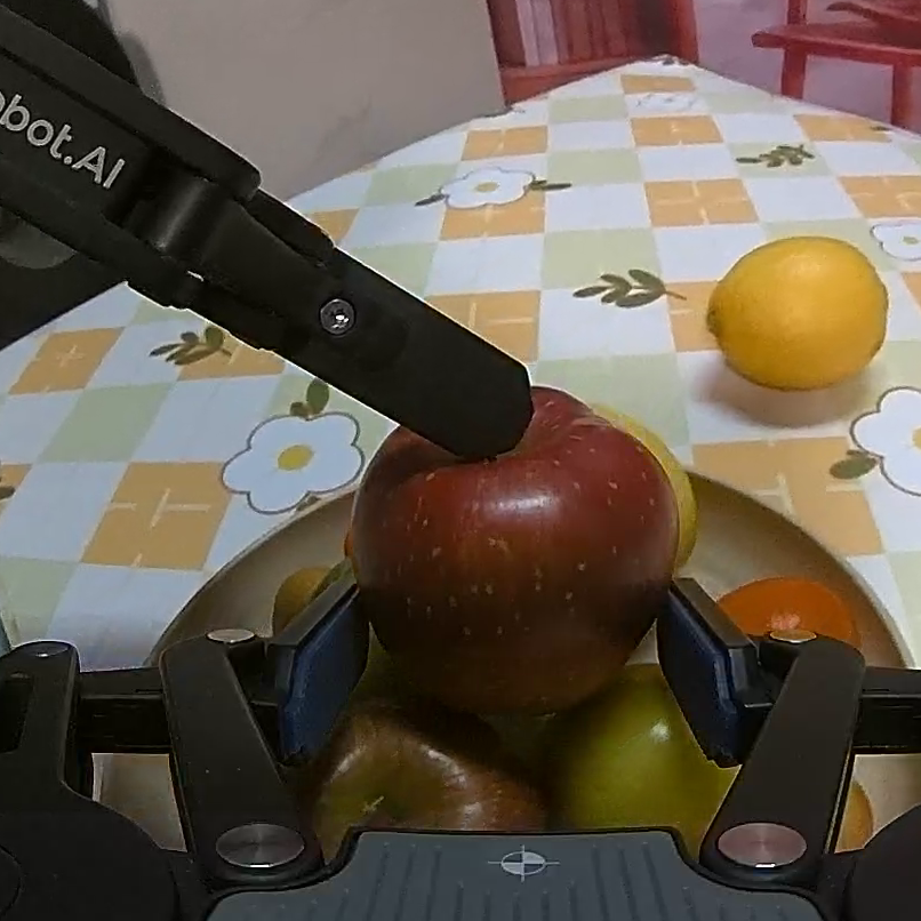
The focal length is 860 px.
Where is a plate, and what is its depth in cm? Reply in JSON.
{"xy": [745, 543], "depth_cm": 22.6}
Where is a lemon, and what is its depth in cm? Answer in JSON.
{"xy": [795, 315], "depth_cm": 27.5}
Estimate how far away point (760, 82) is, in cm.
84.7
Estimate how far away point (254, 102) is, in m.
1.224
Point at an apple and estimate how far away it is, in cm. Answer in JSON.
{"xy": [517, 578], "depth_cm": 11.7}
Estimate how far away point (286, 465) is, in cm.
31.1
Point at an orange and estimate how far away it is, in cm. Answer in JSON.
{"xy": [777, 605], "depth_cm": 18.7}
